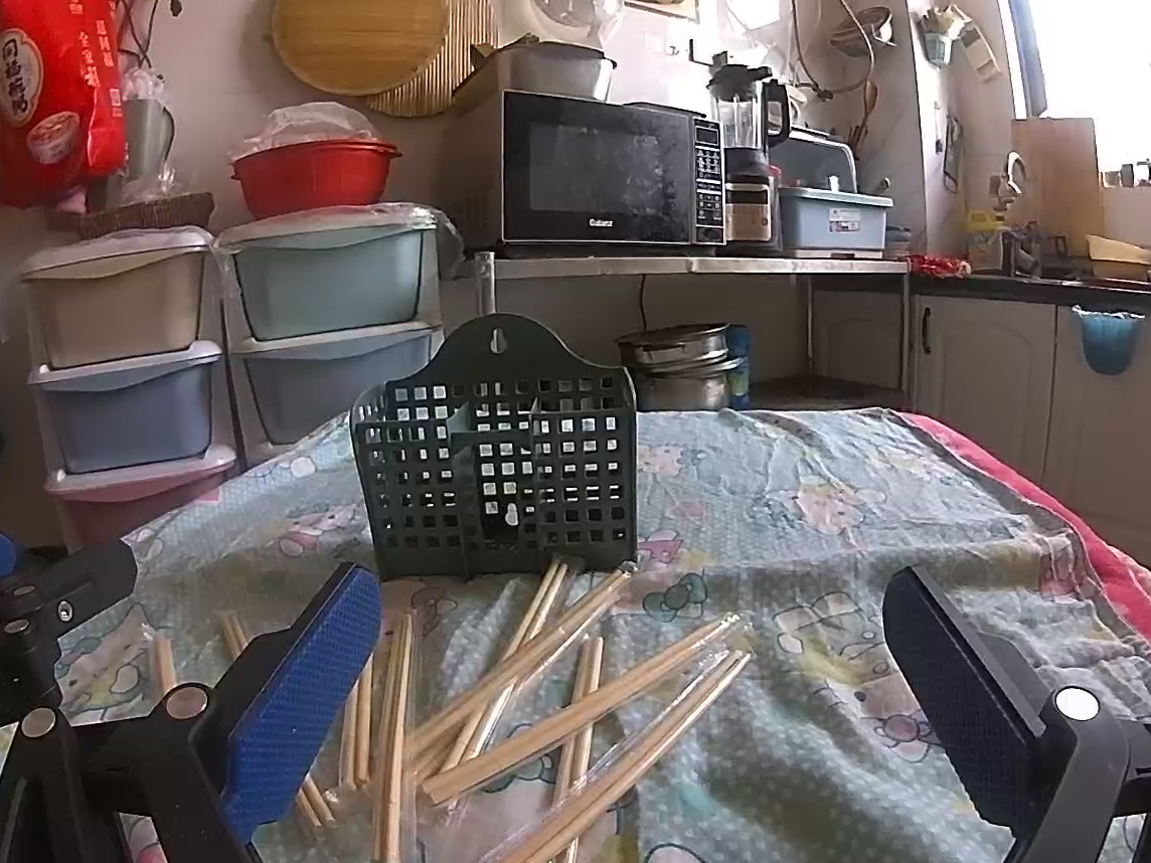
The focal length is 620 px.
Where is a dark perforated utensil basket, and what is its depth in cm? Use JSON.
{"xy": [496, 459], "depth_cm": 36.9}
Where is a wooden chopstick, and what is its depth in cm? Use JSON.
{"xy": [446, 786], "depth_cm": 19.0}
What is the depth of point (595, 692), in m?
0.256
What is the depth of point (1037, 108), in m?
1.637
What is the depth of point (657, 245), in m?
1.114
